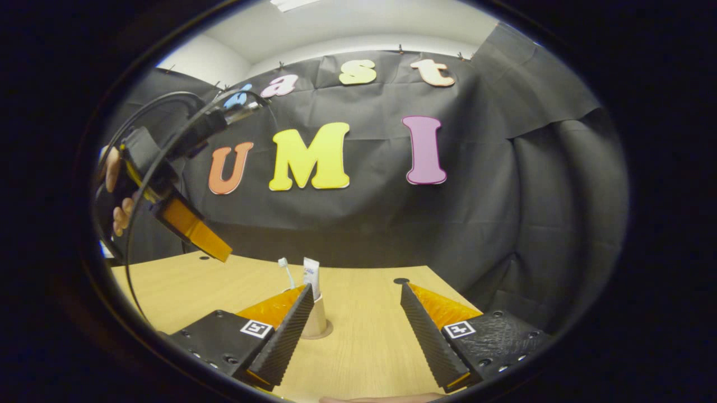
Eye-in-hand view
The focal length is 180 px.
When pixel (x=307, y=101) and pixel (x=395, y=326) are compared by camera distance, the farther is pixel (x=307, y=101).
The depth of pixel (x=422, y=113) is 62 centimeters.
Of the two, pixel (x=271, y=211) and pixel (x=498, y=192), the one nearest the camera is pixel (x=498, y=192).
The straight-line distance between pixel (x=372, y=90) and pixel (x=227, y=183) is 90 centimeters.
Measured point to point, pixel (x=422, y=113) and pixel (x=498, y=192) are 47 centimeters apart.
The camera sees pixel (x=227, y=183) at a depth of 74 centimeters.
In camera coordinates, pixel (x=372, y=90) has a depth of 69 centimeters.
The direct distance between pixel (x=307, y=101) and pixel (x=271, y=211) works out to 64 centimeters.
